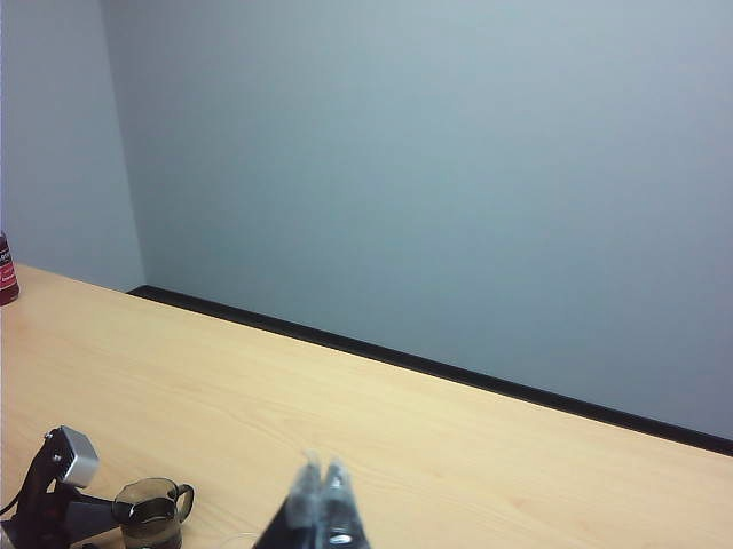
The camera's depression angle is 21°.
